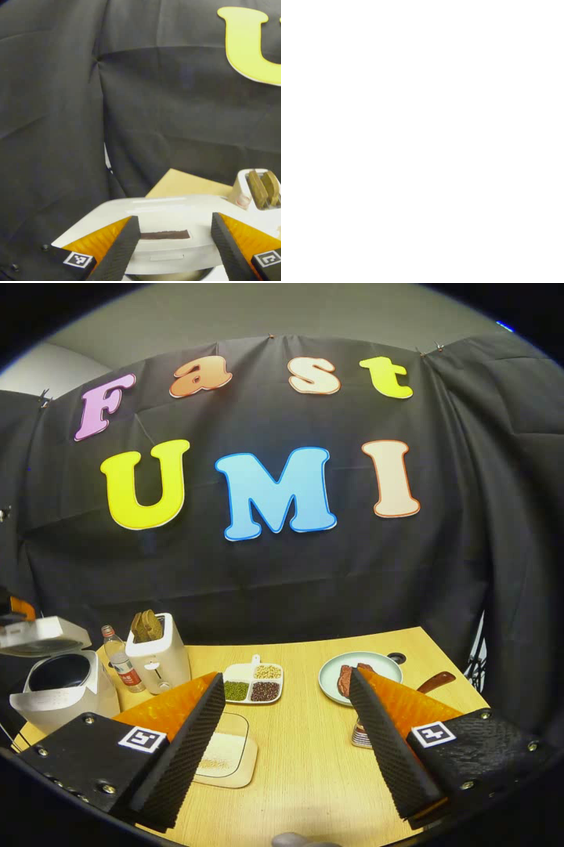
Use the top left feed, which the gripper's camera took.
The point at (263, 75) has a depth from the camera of 406 millimetres.
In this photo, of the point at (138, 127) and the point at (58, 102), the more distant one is the point at (138, 127).
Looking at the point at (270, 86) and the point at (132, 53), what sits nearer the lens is the point at (270, 86).
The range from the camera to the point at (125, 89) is 727 millimetres.
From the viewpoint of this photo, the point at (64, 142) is 698 millimetres away.
